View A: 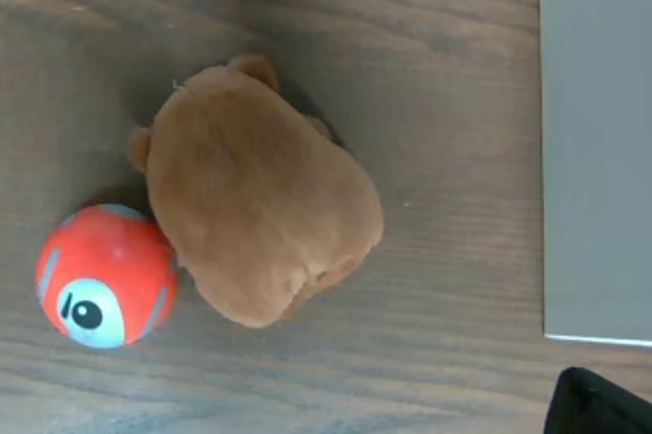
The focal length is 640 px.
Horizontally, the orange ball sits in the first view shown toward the left.
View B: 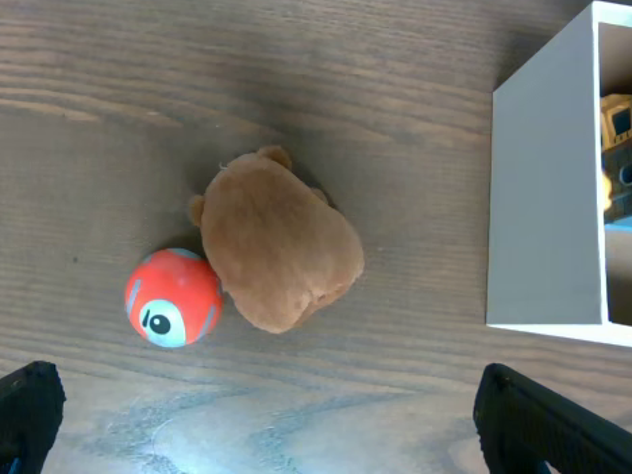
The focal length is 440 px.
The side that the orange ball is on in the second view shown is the left.
